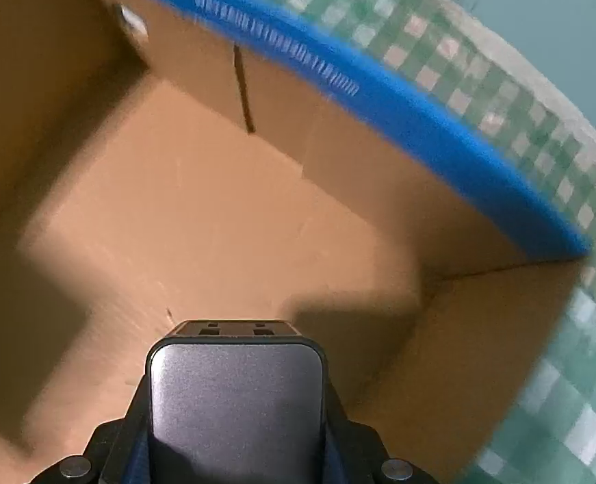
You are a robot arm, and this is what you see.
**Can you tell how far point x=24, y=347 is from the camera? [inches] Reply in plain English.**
The camera sees point x=24, y=347 at a depth of 7.4 in.

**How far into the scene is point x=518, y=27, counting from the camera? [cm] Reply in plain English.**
Point x=518, y=27 is at a depth of 52.0 cm.

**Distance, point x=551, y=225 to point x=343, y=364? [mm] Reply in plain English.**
The vector from point x=551, y=225 to point x=343, y=364 has a length of 125 mm.

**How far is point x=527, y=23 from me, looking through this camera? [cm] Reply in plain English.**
The camera sees point x=527, y=23 at a depth of 50.1 cm.

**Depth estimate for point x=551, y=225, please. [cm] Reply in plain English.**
In camera coordinates, point x=551, y=225 has a depth of 10.3 cm.

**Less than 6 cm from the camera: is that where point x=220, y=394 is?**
no

